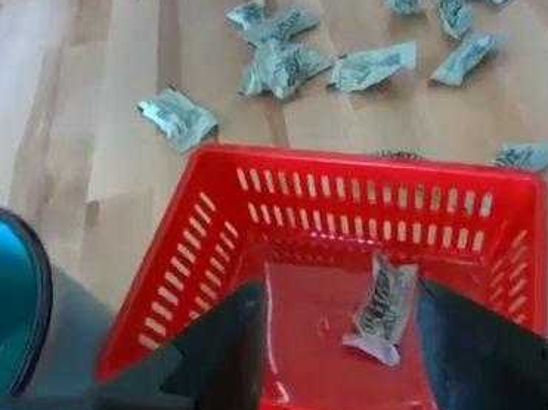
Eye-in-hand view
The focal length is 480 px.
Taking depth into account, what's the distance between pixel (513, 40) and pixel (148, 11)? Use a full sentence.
The 3D distance between pixel (513, 40) and pixel (148, 11) comes to 28.7 cm.
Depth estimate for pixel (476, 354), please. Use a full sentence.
From where the picture was taken, pixel (476, 354) is about 7.4 cm away.
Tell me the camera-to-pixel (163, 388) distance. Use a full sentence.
Along the camera's viewing axis, pixel (163, 388) is 6.0 cm out.
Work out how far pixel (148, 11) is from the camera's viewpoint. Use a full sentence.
Relative to the camera, pixel (148, 11) sits at a depth of 41.0 cm.
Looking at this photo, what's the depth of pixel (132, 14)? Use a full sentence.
The distance from the camera to pixel (132, 14) is 41.3 cm.
